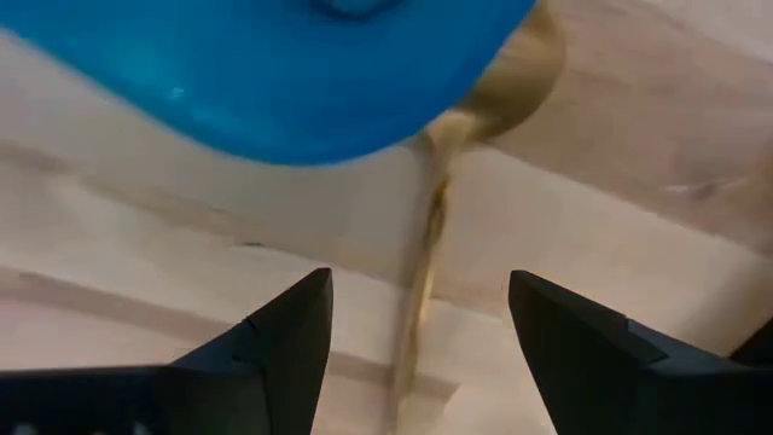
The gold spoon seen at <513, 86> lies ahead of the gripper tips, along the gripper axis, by 1 centimeter.
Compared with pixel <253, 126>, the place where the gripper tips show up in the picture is lower.
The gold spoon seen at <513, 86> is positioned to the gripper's right.
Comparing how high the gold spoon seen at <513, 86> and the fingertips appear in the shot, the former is higher.
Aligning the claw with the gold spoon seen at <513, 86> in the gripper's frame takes 0.020 m right and 0.052 m up.
